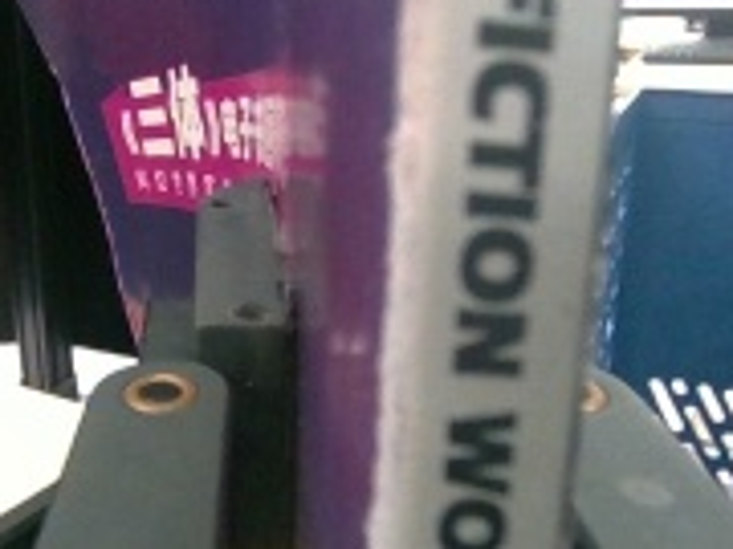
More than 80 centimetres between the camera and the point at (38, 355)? Yes.
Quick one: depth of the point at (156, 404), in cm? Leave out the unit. 7.2
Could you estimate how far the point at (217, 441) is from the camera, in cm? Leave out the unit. 6.7
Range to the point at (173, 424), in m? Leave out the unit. 0.069
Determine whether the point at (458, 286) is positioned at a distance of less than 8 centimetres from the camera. Yes.
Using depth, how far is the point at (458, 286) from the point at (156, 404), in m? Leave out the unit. 0.036
